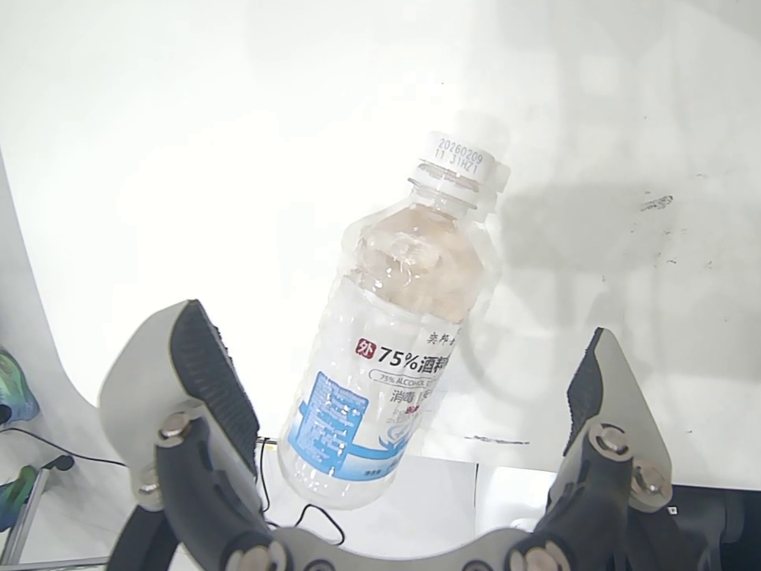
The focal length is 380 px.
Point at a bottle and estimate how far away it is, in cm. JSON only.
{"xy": [400, 265], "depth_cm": 15.3}
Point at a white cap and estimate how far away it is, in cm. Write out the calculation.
Pixel: (452, 167)
Endpoints: (443, 194), (465, 141)
Size in pixels = sqrt((465 - 443)**2 + (194 - 141)**2) = 57 px
True size ~ 2.4 cm
Depth = focal length * true size / size in pixels = 380 * 2.4 / 57 = 16.0 cm
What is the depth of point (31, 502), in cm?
129.9
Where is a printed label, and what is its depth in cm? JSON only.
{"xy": [379, 361], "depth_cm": 15.4}
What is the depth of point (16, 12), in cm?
22.3
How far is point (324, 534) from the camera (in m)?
1.112
